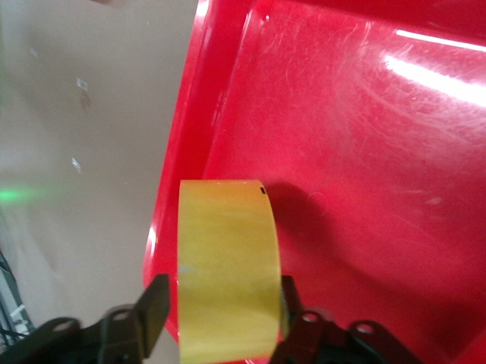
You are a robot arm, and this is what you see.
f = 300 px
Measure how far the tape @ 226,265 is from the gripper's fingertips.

approx. 3.4 cm

